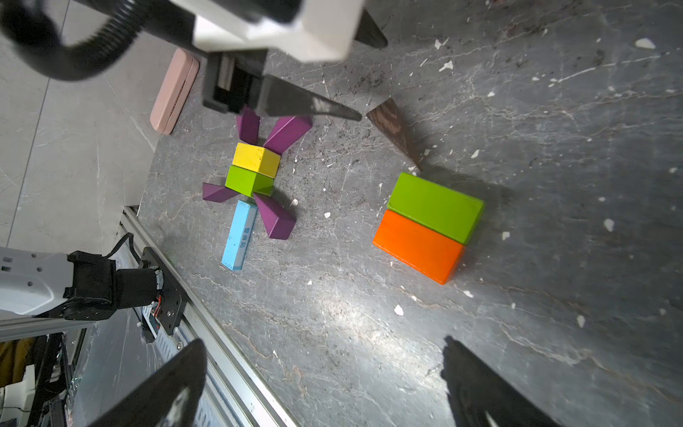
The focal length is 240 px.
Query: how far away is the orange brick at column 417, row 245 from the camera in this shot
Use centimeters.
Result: Roughly 17.5 cm
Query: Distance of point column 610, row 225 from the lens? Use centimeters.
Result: Roughly 14.3 cm
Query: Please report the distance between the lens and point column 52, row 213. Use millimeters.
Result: Roughly 542 mm
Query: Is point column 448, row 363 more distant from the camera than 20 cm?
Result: No
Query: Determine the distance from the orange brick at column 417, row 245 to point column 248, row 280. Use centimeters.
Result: Roughly 23.1 cm
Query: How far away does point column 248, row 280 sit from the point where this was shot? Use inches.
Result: Roughly 12.5 in
